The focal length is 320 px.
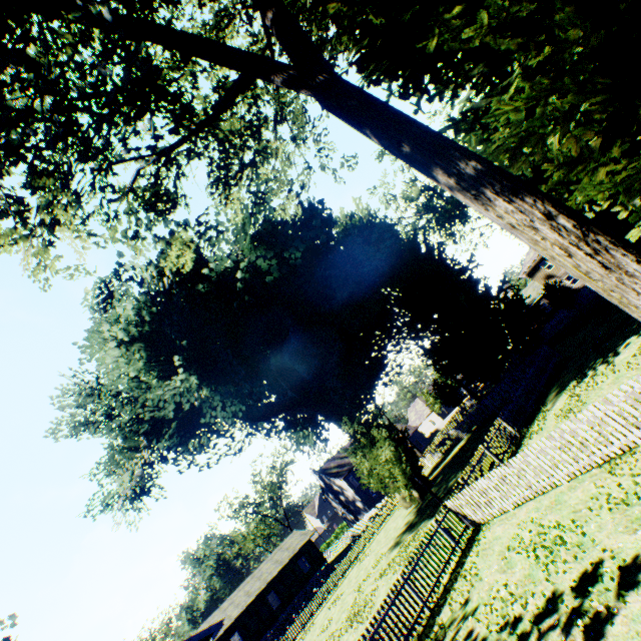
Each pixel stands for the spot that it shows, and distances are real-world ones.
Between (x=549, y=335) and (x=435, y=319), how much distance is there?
49.0ft

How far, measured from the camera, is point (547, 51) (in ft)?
25.2

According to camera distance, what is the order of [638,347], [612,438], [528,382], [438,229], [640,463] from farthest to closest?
[438,229] → [528,382] → [638,347] → [612,438] → [640,463]

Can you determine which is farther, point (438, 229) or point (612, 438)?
point (438, 229)

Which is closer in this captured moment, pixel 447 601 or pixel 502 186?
pixel 502 186

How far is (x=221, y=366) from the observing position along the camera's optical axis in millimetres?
21766

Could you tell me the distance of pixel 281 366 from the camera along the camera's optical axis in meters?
27.0

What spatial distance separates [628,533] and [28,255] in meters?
12.9

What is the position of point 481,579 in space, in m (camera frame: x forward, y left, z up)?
(9.40, -4.71, -7.59)

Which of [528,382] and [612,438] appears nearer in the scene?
[612,438]

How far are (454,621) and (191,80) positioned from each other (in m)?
18.7

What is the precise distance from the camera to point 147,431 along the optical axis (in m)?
30.0

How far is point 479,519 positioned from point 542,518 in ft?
12.0

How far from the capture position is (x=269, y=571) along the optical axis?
4016 cm

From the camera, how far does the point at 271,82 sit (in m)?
6.08

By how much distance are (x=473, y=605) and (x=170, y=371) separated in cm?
2068

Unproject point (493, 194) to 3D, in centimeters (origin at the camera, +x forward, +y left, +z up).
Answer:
(431, -232, 169)

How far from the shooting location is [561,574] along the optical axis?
6.88m

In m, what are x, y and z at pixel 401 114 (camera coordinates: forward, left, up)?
(4.99, -1.25, 3.20)

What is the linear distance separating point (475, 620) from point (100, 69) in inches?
619

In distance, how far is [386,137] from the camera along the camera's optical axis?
5137 mm

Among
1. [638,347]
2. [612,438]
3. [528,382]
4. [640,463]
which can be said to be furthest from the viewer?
[528,382]

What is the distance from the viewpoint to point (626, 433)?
7973mm
